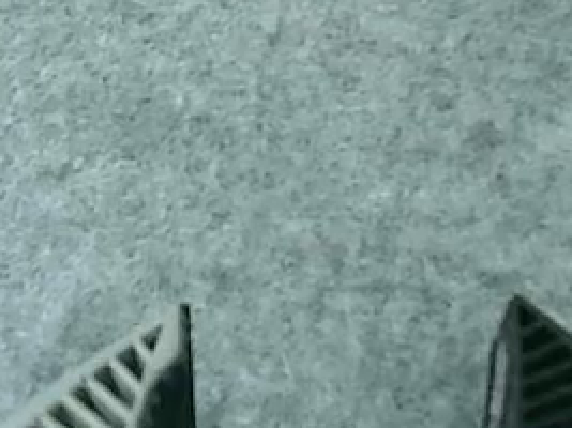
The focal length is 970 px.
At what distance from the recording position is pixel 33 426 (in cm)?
10.2

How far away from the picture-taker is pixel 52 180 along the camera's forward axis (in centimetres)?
18.3

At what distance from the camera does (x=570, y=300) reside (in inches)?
6.17

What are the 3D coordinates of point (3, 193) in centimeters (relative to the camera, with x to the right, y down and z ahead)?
(-5.4, -0.4, 18.5)

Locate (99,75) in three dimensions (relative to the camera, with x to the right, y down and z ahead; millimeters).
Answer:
(-37, -27, 189)

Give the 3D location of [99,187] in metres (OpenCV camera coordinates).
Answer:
(-0.035, -0.005, 0.181)

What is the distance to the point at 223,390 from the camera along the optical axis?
0.163 meters

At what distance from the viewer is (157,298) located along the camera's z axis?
0.561ft

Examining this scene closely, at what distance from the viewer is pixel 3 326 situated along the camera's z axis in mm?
176

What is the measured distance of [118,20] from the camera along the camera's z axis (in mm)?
193

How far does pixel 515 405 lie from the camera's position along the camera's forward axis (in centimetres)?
11.1

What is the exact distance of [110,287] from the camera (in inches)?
6.84
